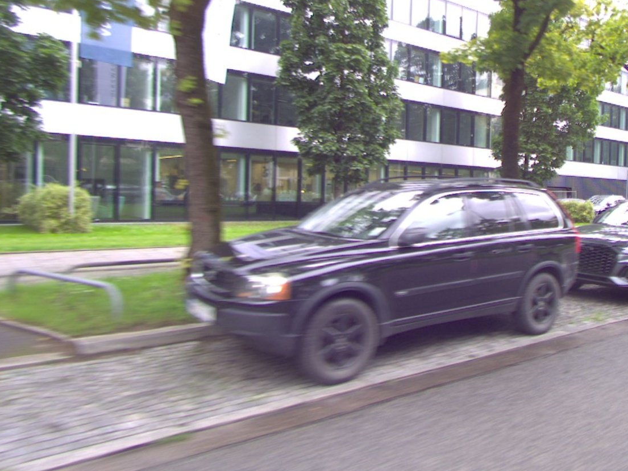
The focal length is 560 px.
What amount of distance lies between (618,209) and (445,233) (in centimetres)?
560

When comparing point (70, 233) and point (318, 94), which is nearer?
point (70, 233)

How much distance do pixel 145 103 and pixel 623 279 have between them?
21321 mm

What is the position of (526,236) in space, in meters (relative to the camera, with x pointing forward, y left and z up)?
(6.11, -2.40, -0.02)

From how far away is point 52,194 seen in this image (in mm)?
16586

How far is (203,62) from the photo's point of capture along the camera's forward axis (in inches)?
274

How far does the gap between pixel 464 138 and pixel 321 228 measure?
1300 inches

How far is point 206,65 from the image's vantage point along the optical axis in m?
7.00

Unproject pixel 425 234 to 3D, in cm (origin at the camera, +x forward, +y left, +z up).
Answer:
(520, -105, 0)

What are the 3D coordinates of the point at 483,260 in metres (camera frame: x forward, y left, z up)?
(5.66, -1.75, -0.25)

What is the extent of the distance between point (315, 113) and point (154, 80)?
6.89 metres

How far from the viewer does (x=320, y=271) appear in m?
4.69

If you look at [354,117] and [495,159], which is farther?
[495,159]

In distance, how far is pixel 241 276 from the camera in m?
4.80

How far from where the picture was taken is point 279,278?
4642 mm

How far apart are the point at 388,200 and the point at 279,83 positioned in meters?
18.6

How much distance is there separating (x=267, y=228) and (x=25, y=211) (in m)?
15.8

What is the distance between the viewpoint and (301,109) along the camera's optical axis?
939 inches

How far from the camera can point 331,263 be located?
15.7 feet

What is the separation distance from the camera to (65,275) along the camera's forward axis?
24.5 ft

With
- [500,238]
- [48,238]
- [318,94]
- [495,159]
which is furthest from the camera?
[495,159]

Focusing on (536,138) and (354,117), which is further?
(536,138)

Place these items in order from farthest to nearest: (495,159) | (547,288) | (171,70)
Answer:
1. (495,159)
2. (171,70)
3. (547,288)
